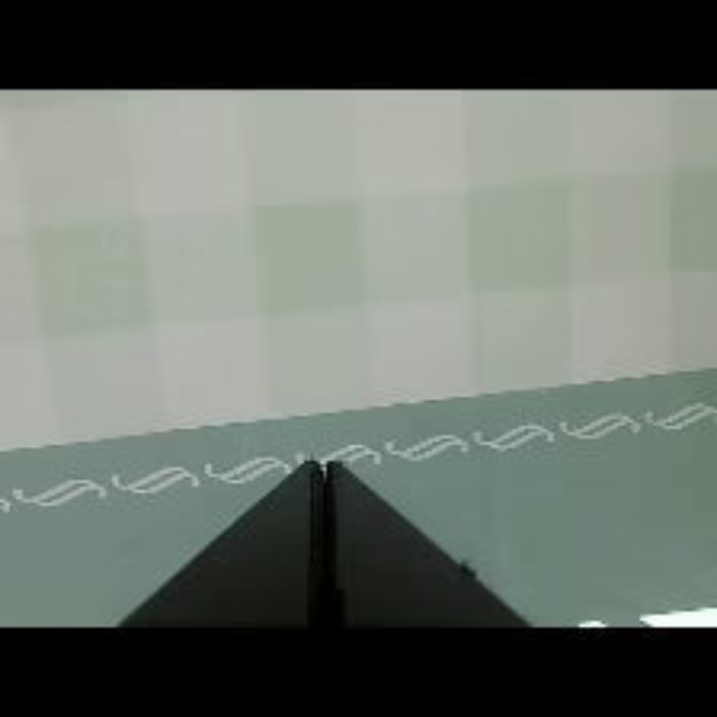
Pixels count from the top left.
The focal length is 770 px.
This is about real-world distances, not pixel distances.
pixel (516, 219) to pixel (481, 440) dist - 0.087 m
pixel (680, 584) to pixel (673, 126) dist - 0.189 m
pixel (113, 113) to pixel (638, 539) dist - 0.266 m
depth to pixel (680, 584) - 0.329 m
camera range to pixel (638, 539) - 0.323 m
camera-to-pixel (673, 126) distance - 0.291 m
range to pixel (481, 440) - 0.307 m
pixel (113, 113) camera distance - 0.267 m
